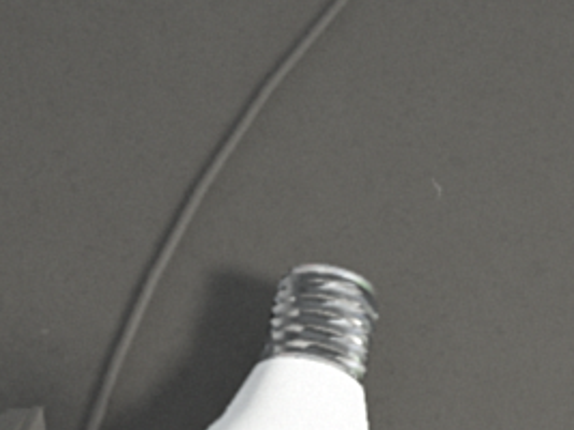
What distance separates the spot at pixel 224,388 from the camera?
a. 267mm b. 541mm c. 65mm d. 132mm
a. 267mm
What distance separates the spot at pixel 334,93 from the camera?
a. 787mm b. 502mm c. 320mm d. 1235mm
c. 320mm
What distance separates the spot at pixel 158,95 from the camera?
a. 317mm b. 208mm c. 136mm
a. 317mm
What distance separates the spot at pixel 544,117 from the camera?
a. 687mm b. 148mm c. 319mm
c. 319mm
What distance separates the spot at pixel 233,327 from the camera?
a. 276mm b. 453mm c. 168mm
a. 276mm
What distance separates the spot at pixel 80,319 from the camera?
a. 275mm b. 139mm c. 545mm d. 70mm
a. 275mm
